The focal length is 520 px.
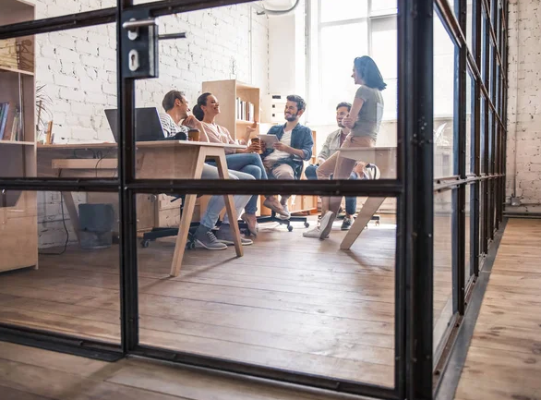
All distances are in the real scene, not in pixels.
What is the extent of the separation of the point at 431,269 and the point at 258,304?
40.4 inches

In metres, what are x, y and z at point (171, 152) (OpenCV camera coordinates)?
(-0.52, -0.24, 2.70)

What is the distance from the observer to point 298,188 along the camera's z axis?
3.91 feet

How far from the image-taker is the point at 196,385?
123cm

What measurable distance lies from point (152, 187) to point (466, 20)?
1.22 metres

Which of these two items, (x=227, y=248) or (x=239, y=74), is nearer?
(x=227, y=248)

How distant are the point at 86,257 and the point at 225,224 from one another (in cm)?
112

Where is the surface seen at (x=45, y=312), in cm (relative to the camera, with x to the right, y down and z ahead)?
(-84, 42, 193)

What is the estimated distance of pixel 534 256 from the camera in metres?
3.18

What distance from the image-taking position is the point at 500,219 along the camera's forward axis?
516 centimetres

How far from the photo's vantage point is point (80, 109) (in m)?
3.89

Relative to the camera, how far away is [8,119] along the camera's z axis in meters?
2.74

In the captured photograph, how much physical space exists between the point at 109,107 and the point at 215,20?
2061 millimetres

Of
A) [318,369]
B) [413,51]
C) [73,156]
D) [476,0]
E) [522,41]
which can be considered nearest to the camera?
[413,51]

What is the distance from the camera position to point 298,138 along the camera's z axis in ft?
15.3

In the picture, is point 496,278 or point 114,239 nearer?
point 496,278

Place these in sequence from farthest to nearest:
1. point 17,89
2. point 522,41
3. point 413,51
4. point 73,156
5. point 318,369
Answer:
1. point 522,41
2. point 73,156
3. point 17,89
4. point 318,369
5. point 413,51

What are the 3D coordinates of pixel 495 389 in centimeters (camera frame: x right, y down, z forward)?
(52, 43, 119)

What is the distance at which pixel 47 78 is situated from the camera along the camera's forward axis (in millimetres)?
3622

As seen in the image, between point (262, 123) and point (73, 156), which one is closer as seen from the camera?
point (73, 156)

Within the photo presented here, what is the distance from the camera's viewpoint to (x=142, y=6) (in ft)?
4.46

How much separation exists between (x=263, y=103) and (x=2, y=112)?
4.26 m

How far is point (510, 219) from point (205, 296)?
4.71m
